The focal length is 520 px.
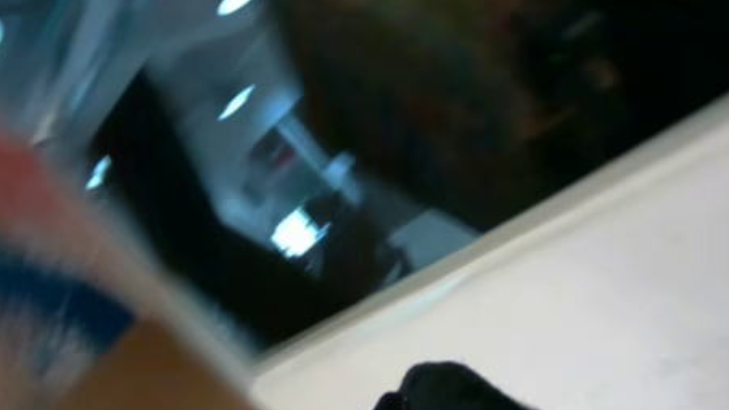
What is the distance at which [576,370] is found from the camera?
2.006 ft

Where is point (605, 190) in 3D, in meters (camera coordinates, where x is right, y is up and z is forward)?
(0.247, 0.015, 0.515)

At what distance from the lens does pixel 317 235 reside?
730mm

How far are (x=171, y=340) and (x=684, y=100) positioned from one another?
2.611 feet

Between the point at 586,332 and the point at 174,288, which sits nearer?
the point at 586,332

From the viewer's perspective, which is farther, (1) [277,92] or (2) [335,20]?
(1) [277,92]

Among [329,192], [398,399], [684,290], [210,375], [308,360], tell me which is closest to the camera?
[398,399]

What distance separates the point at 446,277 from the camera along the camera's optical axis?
0.636 metres

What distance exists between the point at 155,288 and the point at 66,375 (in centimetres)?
19.0

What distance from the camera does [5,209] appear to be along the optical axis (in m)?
0.799

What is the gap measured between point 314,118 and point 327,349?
339 millimetres

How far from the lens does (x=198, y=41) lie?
0.671m

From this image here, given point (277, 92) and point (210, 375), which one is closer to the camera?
point (277, 92)

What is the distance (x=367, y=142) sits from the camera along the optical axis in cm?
63.7

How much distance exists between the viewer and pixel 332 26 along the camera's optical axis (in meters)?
0.592

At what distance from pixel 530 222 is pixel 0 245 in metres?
0.722

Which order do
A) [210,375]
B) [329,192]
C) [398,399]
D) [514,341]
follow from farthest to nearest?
[210,375] > [329,192] > [514,341] > [398,399]

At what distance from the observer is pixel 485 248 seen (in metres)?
0.610

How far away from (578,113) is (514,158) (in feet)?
0.274

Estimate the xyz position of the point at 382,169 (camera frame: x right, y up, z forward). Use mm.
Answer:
(23, 43, 646)

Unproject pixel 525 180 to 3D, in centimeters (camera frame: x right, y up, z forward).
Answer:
(18.2, 2.7, 57.9)

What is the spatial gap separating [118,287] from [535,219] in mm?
652

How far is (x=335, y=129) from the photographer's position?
0.647m
